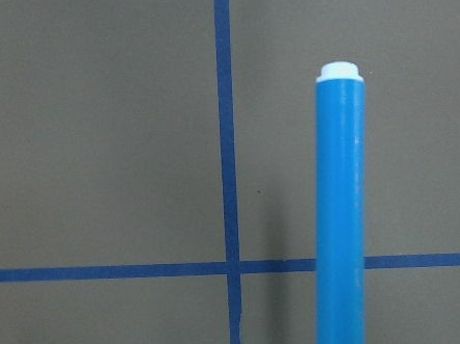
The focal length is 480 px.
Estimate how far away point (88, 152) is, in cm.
33.8
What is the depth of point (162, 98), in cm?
33.3
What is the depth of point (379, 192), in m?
0.349
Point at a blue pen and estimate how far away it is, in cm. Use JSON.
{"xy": [341, 88], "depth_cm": 13.3}
